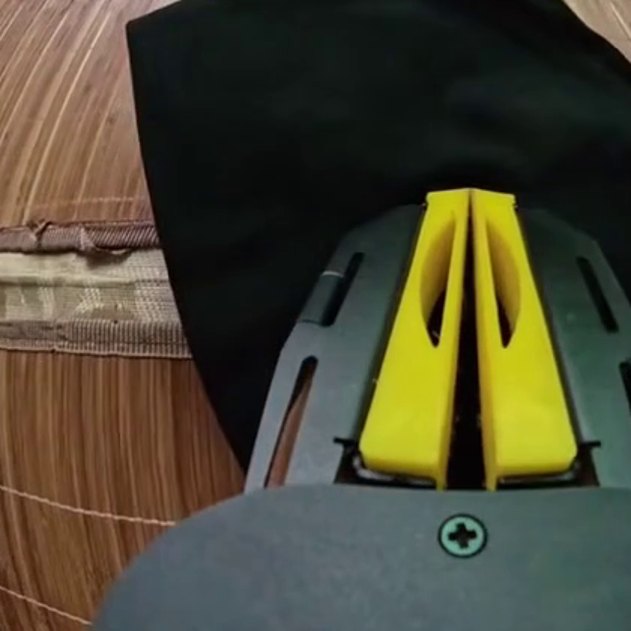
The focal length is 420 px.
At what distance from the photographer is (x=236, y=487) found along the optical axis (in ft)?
0.666

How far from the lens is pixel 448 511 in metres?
0.055

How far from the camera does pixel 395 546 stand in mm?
54

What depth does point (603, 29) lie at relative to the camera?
0.792ft

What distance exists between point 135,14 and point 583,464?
422mm

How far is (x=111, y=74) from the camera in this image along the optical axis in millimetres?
284

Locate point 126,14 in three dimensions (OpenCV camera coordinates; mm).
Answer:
(-188, -240, 304)

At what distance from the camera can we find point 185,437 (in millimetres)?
210

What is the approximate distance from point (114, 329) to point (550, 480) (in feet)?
0.715

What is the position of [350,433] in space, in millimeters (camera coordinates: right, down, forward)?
(5, 20, 73)

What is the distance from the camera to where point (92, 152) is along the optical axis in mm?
266

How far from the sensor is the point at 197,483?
8.11 inches

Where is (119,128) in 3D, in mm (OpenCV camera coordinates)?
(-143, -116, 268)

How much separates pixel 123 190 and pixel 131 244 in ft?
0.128

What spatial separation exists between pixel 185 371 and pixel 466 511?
18.1 cm

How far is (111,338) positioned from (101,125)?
15.3 cm

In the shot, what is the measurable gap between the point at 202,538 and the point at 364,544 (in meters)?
0.024

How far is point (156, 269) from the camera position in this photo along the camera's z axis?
0.775 ft
